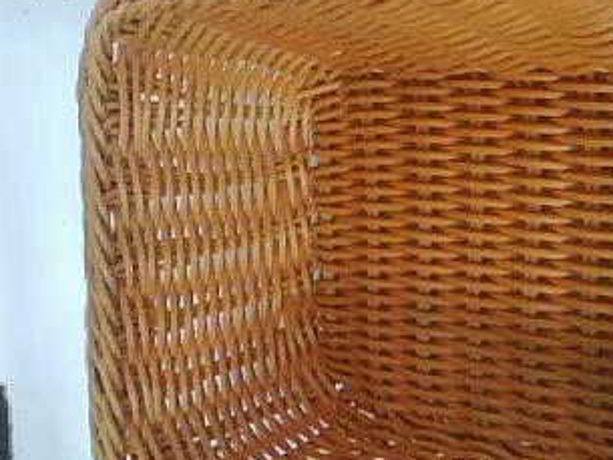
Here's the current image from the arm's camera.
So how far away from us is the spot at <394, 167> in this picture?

13.8 in

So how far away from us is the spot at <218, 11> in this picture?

12.2 in

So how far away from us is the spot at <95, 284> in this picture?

13.8 in

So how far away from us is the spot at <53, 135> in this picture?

21.2 in

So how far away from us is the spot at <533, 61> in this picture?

11.5 in

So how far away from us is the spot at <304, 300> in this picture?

15.1 in

